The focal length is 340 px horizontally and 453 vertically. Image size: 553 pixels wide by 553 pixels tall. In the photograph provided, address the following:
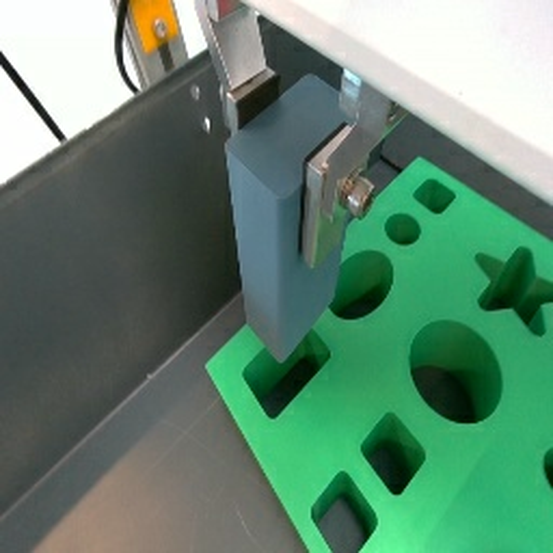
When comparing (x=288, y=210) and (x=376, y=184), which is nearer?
(x=288, y=210)

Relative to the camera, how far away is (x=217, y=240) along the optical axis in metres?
0.292

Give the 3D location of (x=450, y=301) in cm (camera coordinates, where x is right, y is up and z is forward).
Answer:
(12.2, -1.3, 22.8)

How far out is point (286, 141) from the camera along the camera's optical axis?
0.126 m

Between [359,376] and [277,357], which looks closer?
[277,357]

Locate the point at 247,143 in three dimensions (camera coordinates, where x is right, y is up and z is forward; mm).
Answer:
(-9, 37, 126)

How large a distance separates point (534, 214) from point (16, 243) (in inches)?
15.38

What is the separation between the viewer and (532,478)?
174 millimetres

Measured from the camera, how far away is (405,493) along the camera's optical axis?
0.179 metres

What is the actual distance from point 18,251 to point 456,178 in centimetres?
36.2

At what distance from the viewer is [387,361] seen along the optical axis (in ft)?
0.703

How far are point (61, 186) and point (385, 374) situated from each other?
0.226m

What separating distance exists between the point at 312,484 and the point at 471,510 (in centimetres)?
8.2

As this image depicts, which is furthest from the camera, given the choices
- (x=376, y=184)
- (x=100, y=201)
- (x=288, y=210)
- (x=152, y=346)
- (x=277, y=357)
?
(x=376, y=184)

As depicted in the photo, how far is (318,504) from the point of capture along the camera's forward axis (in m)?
0.191

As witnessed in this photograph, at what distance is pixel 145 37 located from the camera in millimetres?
260

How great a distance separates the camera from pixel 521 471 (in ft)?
0.576

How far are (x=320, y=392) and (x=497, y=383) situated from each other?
10.8 cm

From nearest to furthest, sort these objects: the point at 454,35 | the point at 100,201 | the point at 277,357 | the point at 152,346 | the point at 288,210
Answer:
the point at 454,35, the point at 288,210, the point at 277,357, the point at 100,201, the point at 152,346

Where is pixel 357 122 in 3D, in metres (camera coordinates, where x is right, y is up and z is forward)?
(0.028, 0.037, 0.107)

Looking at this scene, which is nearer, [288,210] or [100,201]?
[288,210]

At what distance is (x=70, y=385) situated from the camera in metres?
0.254

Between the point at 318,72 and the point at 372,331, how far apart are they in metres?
0.184
